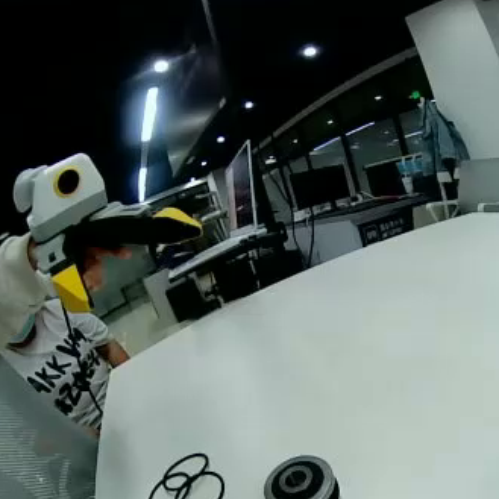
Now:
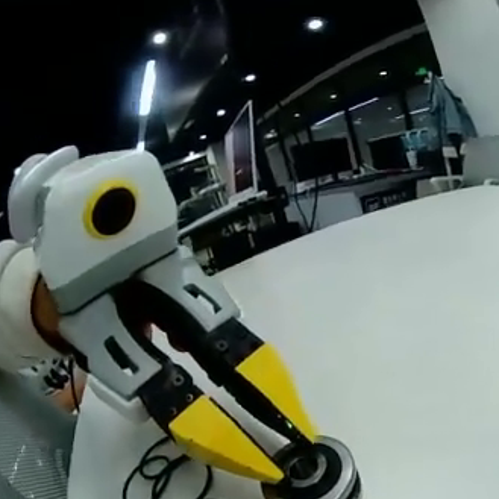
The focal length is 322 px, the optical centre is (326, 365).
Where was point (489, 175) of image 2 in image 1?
[482, 198]
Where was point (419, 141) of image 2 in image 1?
[414, 167]
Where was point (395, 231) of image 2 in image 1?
[386, 266]
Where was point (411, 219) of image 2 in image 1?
[403, 252]
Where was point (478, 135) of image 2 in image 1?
[470, 158]
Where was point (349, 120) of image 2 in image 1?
[346, 146]
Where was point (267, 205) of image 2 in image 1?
[267, 240]
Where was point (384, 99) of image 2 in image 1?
[380, 123]
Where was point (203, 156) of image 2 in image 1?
[205, 183]
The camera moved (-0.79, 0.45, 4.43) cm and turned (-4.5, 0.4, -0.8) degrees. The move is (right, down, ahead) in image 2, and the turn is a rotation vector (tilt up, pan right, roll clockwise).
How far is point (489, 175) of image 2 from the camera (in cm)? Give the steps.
Same point in image 1: (482, 198)
Lens distortion: too large to triangulate
Depth by eye ≈ 184.6 cm
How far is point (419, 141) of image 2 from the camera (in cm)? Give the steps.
Same point in image 1: (414, 167)
Lens distortion: too large to triangulate
Depth by eye ≈ 219.5 cm
